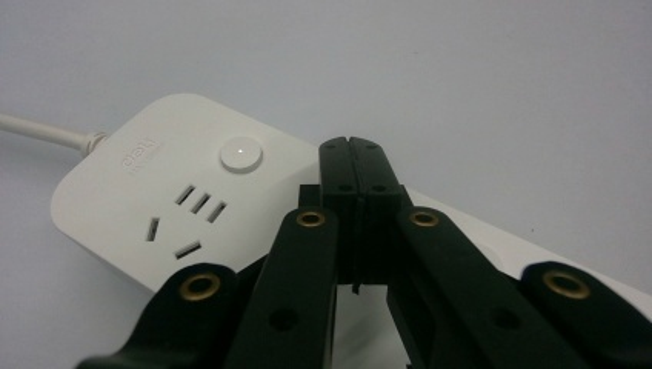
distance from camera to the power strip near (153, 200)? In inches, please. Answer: 4.2 inches
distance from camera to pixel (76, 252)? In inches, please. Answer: 5.1 inches
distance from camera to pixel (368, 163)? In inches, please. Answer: 3.8 inches
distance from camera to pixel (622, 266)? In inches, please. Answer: 5.2 inches
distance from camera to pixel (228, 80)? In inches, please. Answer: 7.4 inches
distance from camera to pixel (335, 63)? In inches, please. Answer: 7.8 inches
